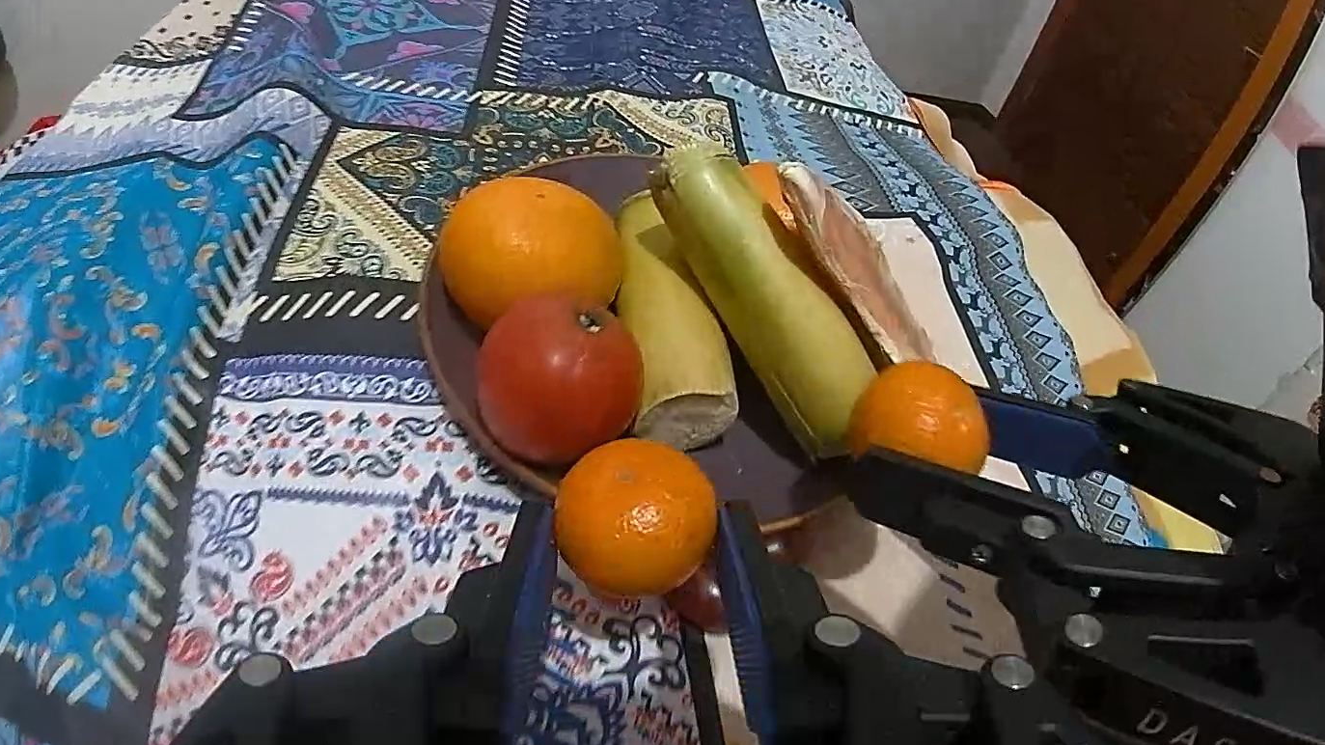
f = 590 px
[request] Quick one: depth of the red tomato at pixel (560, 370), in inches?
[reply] That's 6.0 in.
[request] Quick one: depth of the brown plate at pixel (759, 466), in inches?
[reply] That's 7.7 in.
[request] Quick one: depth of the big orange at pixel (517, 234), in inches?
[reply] That's 7.2 in.
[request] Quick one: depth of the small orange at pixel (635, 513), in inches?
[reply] That's 4.2 in.
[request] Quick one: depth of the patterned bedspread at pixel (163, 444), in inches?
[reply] That's 6.0 in.
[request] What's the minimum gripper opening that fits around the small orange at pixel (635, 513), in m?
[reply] My estimate is 0.031 m.
